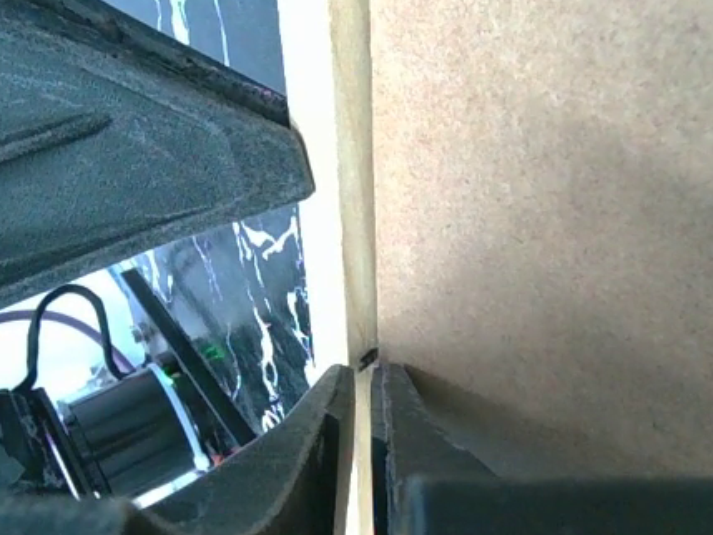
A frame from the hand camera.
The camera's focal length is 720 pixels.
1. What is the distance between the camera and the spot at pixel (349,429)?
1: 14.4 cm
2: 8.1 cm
1: 14.4 cm
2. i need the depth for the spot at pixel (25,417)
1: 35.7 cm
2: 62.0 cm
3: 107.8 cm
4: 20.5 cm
1: 35.7 cm
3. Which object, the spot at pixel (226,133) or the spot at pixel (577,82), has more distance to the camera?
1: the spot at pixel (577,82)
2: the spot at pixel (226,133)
2: the spot at pixel (226,133)
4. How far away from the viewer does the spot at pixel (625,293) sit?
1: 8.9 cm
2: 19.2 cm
1: 8.9 cm
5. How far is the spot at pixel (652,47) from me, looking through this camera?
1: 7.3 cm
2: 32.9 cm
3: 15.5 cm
1: 7.3 cm
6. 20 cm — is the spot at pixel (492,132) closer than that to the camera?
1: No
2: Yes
2: Yes
